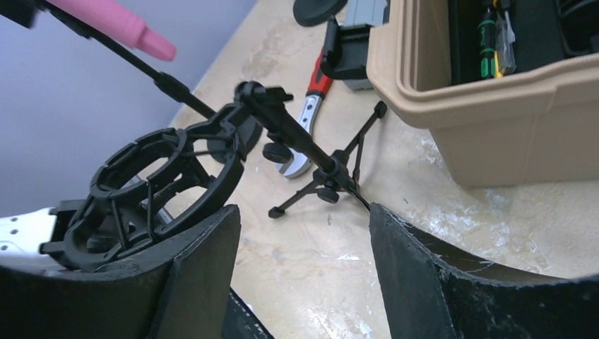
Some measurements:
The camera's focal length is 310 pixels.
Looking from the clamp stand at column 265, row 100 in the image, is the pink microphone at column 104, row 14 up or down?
up

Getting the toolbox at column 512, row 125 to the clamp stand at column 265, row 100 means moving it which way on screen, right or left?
left

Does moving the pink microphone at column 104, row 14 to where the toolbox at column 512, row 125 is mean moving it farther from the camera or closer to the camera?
closer

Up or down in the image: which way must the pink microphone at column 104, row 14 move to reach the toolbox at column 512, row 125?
down

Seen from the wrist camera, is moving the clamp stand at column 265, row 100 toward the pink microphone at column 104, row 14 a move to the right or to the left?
left

